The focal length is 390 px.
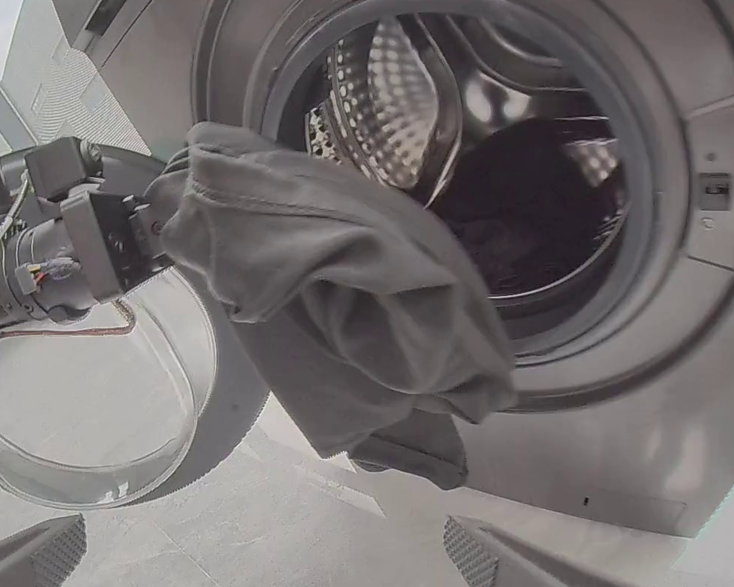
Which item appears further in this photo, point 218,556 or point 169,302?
point 218,556

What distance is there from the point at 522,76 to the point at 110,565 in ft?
3.65

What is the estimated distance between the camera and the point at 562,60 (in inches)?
7.66

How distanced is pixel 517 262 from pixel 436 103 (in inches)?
9.07

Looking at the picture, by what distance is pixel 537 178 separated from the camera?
0.51 meters

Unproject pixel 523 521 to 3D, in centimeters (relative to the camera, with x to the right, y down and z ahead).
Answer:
(23.9, 31.1, 49.9)

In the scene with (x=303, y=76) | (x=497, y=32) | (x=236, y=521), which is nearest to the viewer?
(x=303, y=76)

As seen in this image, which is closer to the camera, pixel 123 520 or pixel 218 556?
pixel 218 556

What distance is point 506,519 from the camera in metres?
0.51

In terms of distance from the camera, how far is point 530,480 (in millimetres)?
470

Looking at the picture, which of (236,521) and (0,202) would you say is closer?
(0,202)

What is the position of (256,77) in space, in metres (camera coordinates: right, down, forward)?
(-0.079, -0.174, 0.279)

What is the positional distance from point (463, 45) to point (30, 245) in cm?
49.8

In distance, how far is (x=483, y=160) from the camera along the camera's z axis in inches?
21.09

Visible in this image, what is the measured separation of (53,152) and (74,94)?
177.9cm

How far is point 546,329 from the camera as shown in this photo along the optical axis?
334 millimetres

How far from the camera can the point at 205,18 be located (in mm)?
248

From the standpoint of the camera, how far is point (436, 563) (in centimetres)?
48.5

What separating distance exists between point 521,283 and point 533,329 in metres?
0.11

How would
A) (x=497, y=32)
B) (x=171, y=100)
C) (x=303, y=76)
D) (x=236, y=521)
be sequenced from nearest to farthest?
(x=303, y=76), (x=171, y=100), (x=497, y=32), (x=236, y=521)

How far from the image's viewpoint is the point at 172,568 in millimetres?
560

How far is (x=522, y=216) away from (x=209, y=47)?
0.42 meters

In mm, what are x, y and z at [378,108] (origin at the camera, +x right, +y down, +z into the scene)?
(27, -269, 553)
